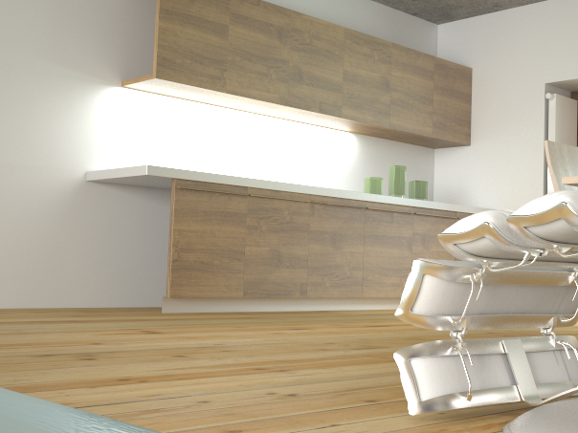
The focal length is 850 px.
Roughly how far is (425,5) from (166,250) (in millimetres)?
3050

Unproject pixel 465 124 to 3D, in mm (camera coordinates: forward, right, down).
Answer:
(6986, 1471, -766)

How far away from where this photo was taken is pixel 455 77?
6.90 meters

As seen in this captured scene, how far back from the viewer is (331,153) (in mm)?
6462

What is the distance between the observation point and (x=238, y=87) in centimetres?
538

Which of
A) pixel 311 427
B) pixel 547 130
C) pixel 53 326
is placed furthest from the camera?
pixel 547 130

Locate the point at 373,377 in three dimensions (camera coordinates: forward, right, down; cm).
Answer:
(219, 22, 42)

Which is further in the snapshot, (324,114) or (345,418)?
(324,114)

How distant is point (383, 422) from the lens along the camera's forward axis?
60.9 inches

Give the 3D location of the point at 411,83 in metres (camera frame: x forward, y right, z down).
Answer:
(6.52, 0.95, -1.03)

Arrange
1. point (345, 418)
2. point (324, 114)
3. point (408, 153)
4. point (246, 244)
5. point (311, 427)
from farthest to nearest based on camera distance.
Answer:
point (408, 153), point (324, 114), point (246, 244), point (345, 418), point (311, 427)

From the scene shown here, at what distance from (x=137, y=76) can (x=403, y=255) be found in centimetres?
221

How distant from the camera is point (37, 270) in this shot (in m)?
4.88

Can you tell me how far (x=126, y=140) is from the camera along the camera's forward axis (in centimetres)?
527

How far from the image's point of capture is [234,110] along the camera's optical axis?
19.2ft

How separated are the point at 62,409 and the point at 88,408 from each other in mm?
47

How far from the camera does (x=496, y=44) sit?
690 centimetres

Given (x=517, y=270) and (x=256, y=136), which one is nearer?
(x=517, y=270)

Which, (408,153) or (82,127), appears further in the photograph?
(408,153)

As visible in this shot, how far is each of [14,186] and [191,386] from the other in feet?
10.5

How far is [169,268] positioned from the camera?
472 cm

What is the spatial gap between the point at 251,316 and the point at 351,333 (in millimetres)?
1085

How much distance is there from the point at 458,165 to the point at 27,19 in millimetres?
3733
